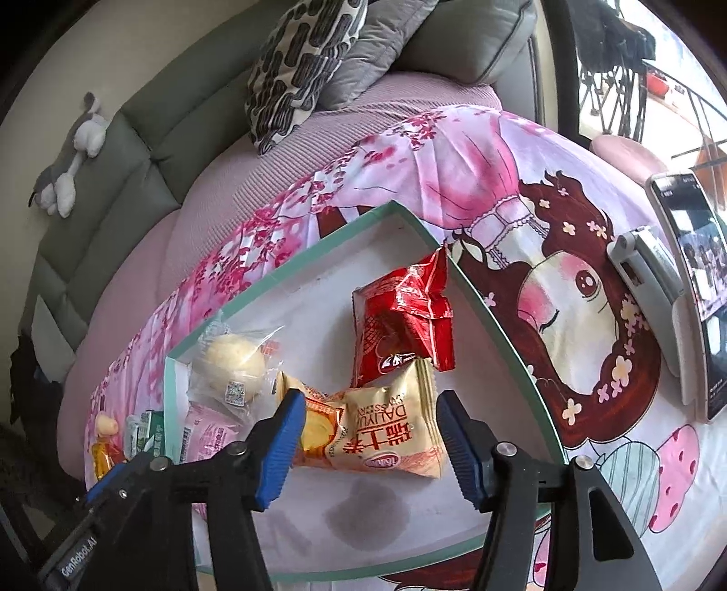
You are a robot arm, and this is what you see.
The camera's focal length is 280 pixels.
Input: Who is nearer to the camera, the spot at pixel [285, 151] or the spot at pixel [318, 177]? Tell me briefly.
Output: Should be the spot at pixel [318, 177].
Input: If you measured straight from the spot at pixel [191, 231] to the spot at pixel [425, 384] with a ruler, what would you get? Roughly is fine. Tell me briefly.
Output: ~53cm
Input: Distance of the spot at pixel [191, 231] from the lens? Roughly is fine. Tell me briefly.
Output: About 45cm from the camera.
Input: Tell me how far into the scene the spot at pixel [382, 181] sits, measured from the camera. Roughly is fine. Tell me briefly.
Output: About 27cm from the camera.
